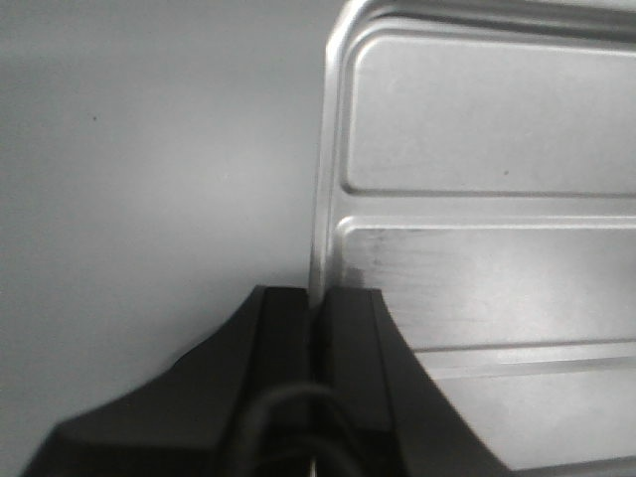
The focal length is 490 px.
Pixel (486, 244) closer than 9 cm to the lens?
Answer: no
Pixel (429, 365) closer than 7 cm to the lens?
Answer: no
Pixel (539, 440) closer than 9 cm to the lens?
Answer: no
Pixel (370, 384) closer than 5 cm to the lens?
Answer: no
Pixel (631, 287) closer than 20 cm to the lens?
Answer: yes
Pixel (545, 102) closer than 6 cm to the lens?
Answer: no
